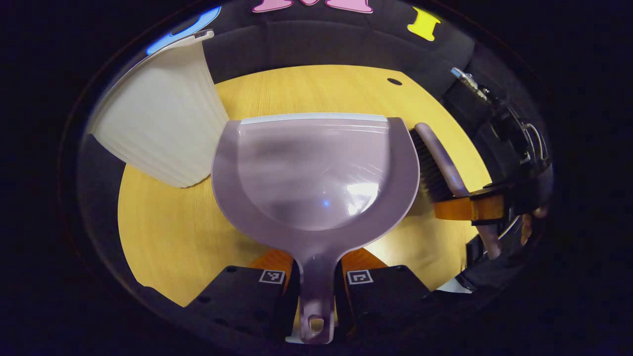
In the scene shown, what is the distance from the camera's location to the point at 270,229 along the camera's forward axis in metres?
0.13

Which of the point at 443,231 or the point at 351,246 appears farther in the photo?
the point at 443,231

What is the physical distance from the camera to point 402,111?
9.95 inches

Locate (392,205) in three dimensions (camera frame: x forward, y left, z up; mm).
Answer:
(130, -70, -26)

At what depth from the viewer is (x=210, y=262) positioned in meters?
0.14

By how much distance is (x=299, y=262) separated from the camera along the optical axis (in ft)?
0.32

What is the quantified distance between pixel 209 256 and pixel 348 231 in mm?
175

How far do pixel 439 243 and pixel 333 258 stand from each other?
177mm

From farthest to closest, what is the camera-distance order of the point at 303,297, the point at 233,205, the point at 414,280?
the point at 233,205
the point at 303,297
the point at 414,280

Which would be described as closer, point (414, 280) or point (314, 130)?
point (414, 280)

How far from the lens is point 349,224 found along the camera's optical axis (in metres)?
0.14

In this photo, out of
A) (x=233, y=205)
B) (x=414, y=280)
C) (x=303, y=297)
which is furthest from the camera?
(x=233, y=205)

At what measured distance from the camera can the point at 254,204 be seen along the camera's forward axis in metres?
0.15

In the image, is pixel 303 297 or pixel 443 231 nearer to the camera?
pixel 303 297

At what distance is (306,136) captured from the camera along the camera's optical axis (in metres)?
0.16

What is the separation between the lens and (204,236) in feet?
0.51

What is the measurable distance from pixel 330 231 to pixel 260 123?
0.14 metres

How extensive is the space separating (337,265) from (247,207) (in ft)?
0.32

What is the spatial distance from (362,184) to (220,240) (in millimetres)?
182

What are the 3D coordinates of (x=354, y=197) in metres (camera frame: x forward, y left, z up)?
(0.151, -0.037, -0.018)

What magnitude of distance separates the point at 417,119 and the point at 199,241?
43.5cm

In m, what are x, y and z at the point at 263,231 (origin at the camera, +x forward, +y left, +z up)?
(0.122, 0.044, -0.048)

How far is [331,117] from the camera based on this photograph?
5.98 inches
